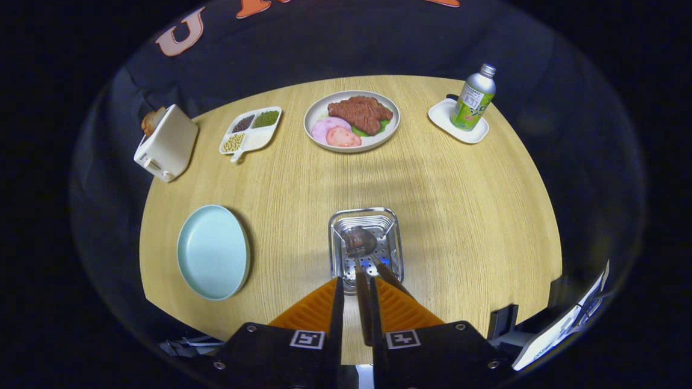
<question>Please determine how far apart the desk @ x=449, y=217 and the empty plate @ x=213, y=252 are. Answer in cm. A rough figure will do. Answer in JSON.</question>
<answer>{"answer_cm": 45}</answer>
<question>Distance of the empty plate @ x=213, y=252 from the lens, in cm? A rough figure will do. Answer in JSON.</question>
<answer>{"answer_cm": 32}</answer>
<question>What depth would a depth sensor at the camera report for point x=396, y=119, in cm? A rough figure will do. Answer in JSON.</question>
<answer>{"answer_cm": 38}</answer>
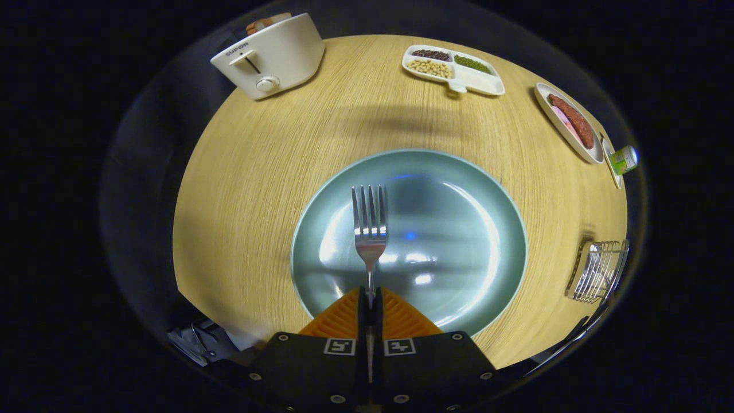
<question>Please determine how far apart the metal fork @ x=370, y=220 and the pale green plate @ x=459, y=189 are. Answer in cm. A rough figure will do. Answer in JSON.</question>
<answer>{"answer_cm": 9}</answer>
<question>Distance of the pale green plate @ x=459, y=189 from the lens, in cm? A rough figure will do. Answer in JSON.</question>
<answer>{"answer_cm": 16}</answer>
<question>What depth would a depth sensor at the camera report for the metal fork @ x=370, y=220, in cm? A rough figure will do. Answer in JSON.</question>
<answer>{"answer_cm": 16}</answer>
